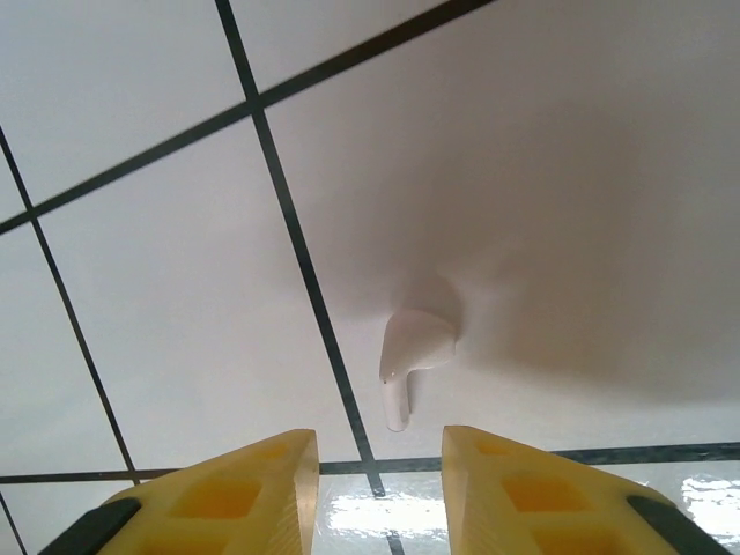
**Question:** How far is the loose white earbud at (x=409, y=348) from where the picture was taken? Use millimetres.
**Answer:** 106mm

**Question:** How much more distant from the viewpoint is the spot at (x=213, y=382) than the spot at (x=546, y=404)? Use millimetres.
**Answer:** 39mm

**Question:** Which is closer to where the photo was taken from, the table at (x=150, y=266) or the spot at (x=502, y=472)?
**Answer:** the spot at (x=502, y=472)

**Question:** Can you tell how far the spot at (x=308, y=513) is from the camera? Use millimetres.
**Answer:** 82mm

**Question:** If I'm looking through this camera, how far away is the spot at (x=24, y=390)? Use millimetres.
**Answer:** 184mm

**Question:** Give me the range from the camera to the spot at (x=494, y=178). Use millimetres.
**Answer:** 95mm

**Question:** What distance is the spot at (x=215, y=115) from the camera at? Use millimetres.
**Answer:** 118mm

